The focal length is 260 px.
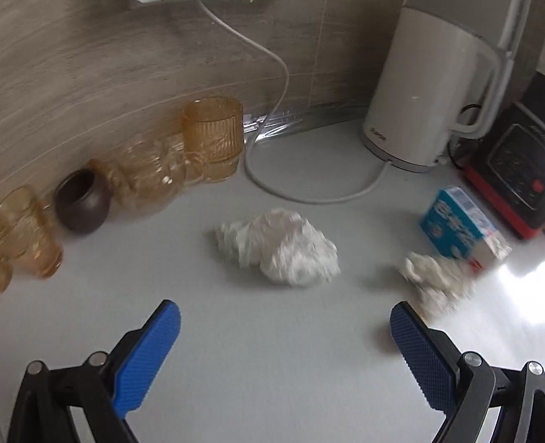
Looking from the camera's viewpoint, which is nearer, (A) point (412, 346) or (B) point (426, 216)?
(A) point (412, 346)

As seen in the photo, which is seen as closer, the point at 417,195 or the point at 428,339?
the point at 428,339

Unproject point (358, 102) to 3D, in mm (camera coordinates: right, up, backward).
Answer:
(171, 245, -472)

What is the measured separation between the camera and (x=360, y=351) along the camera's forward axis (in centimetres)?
19.6

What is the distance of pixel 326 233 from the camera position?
280mm

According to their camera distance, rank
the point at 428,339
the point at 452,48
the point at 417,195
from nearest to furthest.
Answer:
the point at 428,339 < the point at 452,48 < the point at 417,195

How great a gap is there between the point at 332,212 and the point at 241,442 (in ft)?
0.839

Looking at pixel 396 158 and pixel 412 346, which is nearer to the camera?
pixel 412 346

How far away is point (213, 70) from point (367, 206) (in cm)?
26.0

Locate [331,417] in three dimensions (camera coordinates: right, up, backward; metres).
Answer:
(0.045, -0.153, -0.158)

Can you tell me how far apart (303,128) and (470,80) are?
28.3 cm

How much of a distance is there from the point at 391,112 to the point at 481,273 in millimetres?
258

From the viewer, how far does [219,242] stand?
0.254 meters

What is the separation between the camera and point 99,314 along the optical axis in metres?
0.199

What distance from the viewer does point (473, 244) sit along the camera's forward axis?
21.9 centimetres

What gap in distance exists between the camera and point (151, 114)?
275 mm

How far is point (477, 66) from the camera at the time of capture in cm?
21.8

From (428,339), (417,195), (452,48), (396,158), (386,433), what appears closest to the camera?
(428,339)

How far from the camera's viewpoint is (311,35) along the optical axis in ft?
1.016

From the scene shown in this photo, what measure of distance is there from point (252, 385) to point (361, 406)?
0.092m

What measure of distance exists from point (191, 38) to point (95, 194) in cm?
20.2

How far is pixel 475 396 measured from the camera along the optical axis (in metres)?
0.042

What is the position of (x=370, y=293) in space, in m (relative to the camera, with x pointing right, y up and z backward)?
(0.095, -0.069, -0.234)
